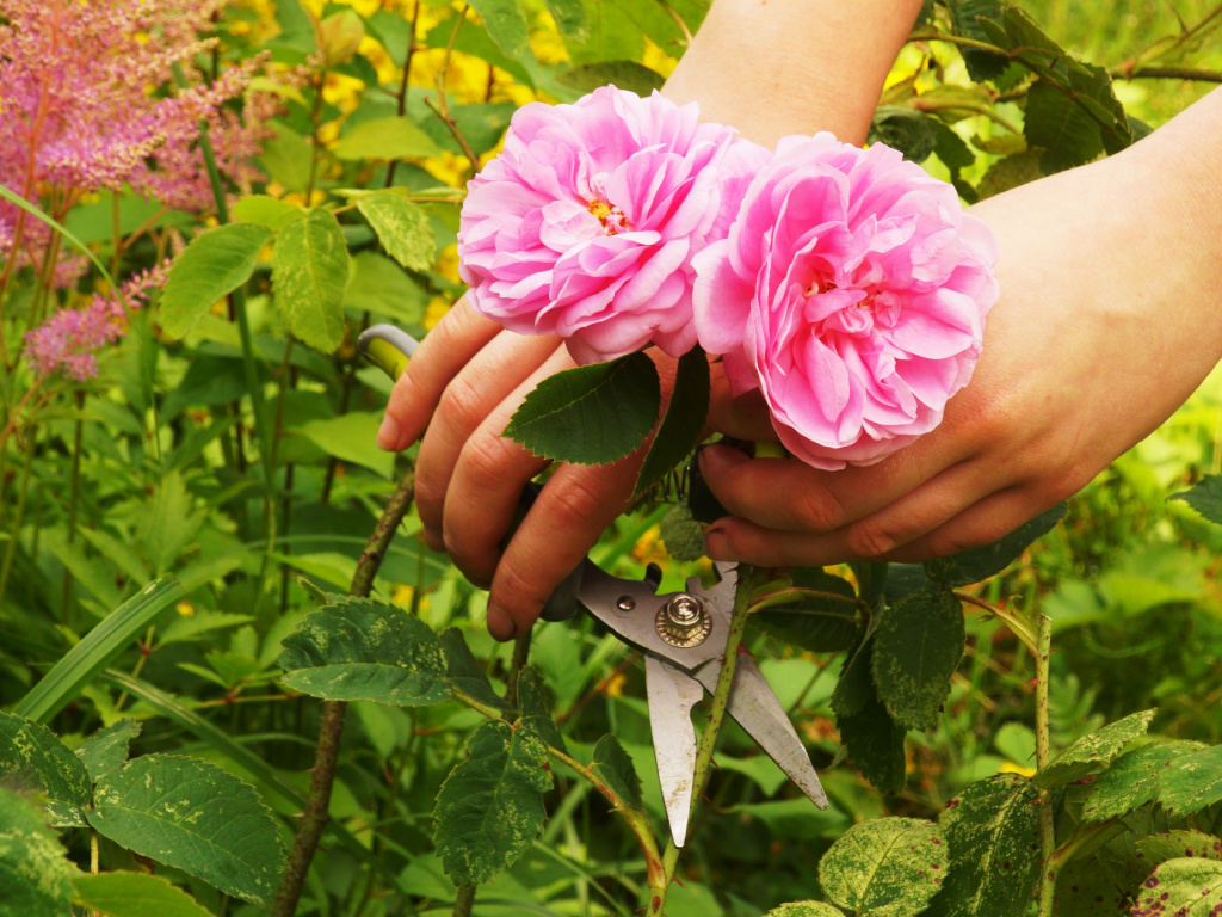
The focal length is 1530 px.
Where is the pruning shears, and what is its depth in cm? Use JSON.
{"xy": [661, 645], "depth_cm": 49.0}
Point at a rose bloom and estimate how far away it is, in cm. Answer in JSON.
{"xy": [849, 297], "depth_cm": 37.6}
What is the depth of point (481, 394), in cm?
47.7
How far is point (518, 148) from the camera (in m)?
0.398
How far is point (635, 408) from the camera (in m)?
0.399
